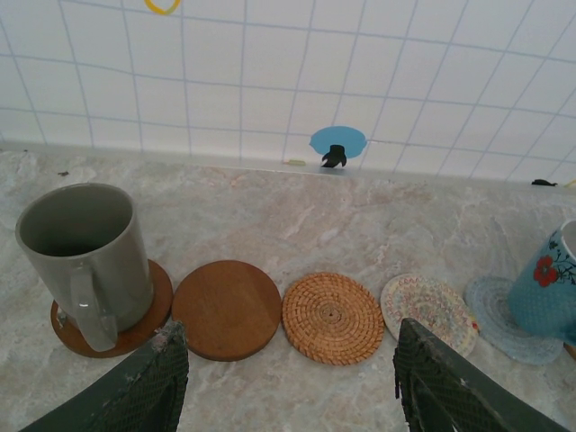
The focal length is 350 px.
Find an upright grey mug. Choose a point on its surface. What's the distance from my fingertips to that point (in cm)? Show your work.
Where the fingertips would meet: pixel (291, 339), depth ~ 9.6 cm
Upright grey mug: pixel (85, 243), depth ~ 31.5 cm
Ahead = object depth - fingertip depth = 31.5 - 9.6 = 21.9 cm
Right of the fingertips ~ -18.2 cm
Down from the fingertips ~ -1.0 cm
Distance = sqrt(ahead**2 + right**2 + down**2) = sqrt(21.9**2 + (-18.2)**2 + (-1.0)**2) = 28.5 cm
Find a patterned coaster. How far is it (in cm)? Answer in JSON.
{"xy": [427, 310], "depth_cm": 38.3}
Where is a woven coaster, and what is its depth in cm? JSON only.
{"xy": [333, 317], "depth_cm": 36.4}
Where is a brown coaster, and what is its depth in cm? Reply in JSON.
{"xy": [160, 304], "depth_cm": 34.4}
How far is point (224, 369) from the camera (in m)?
0.319
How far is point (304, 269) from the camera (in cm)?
41.1
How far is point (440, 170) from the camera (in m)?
0.608
